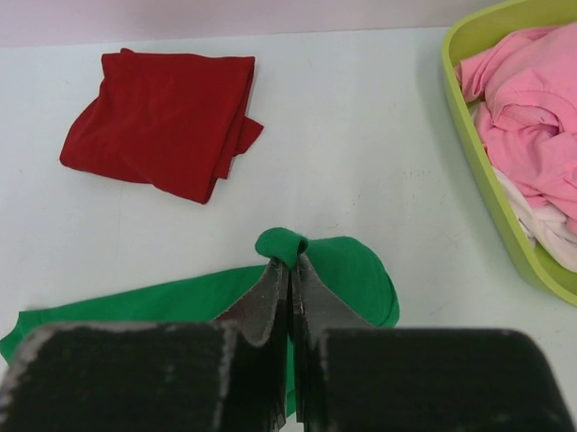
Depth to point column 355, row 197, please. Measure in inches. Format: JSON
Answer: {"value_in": 17.8}
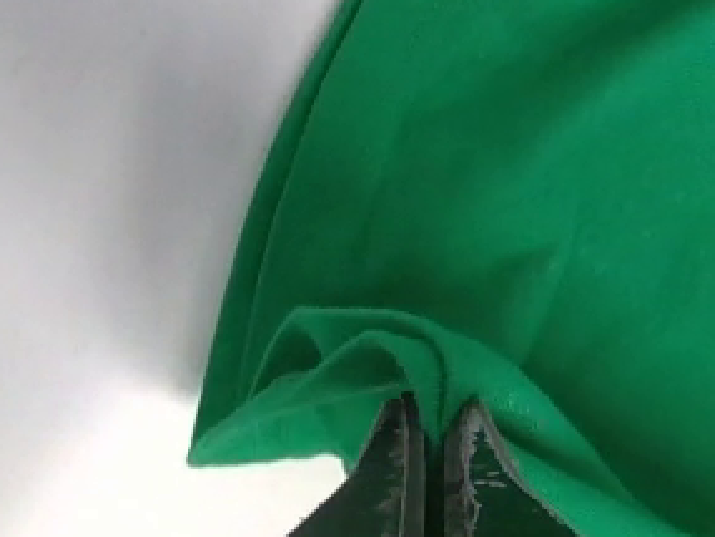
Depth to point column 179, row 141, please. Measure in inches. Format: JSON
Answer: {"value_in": 7.9}
